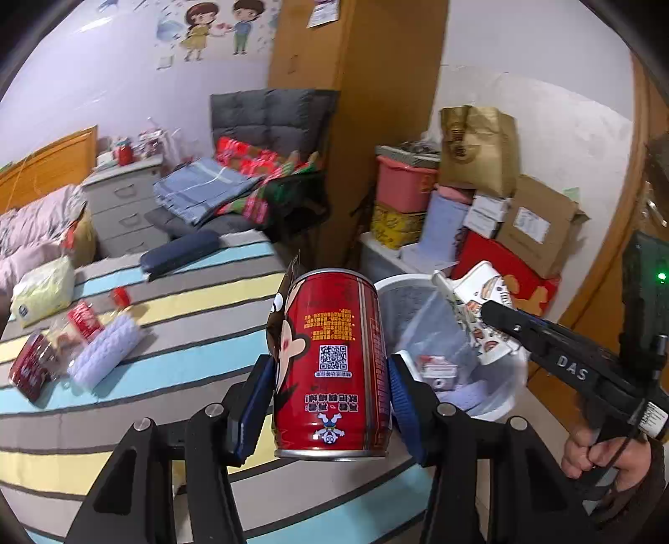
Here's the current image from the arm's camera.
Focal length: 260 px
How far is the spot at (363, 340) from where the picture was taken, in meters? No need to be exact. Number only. 0.10
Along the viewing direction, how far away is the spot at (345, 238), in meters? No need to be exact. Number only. 1.18
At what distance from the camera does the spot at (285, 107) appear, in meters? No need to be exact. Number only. 0.62
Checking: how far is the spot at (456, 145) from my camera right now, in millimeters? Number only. 687
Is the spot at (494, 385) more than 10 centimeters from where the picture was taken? yep
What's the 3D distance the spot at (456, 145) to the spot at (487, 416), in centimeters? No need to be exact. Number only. 83
